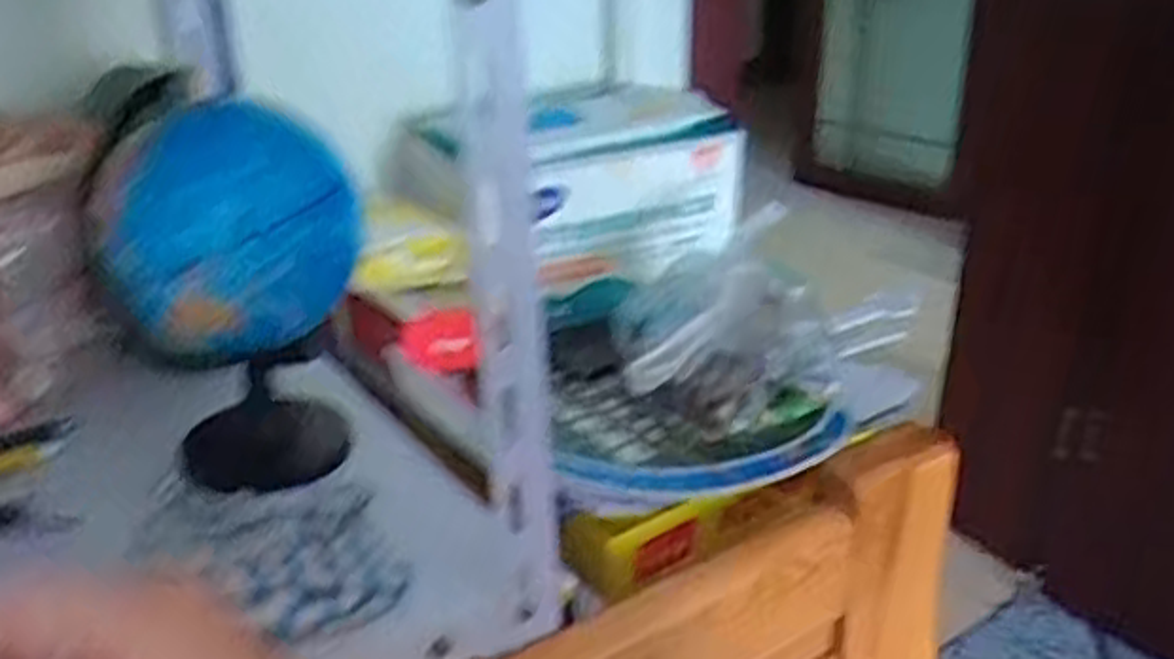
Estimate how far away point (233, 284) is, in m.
0.561
